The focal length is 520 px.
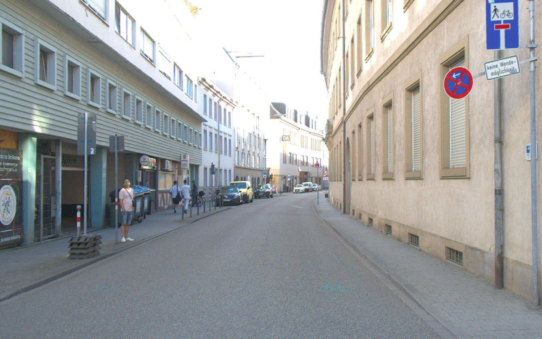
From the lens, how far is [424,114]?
11.9m

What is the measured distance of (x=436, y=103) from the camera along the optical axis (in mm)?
11044

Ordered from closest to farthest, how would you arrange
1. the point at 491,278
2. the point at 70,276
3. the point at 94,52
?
the point at 491,278 → the point at 70,276 → the point at 94,52

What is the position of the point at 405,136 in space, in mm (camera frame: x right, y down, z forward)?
(3559, -823, 13697)

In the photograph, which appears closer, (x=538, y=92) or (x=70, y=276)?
(x=538, y=92)

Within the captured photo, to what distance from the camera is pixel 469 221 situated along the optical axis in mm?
9208

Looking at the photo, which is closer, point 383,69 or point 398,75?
point 398,75

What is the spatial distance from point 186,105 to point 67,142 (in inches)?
620

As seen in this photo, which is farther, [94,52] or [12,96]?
[94,52]

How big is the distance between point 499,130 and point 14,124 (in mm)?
11534

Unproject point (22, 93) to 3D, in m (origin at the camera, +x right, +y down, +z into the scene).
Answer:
(-6.49, -1.89, 13.88)

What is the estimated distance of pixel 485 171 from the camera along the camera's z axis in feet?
27.9

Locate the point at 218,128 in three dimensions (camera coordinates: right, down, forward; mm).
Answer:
(-5028, -3699, 50180)

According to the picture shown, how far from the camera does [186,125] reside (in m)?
35.8

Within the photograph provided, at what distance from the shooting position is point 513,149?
7.49m

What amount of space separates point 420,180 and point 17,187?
34.6ft

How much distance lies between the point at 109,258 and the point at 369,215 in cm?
1023

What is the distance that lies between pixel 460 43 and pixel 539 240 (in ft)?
14.1

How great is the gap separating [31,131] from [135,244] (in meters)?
4.03

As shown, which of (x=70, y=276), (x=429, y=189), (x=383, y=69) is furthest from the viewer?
(x=383, y=69)

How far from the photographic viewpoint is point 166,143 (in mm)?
30290

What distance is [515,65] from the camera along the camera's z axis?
652cm

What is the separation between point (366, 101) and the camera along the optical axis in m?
19.7
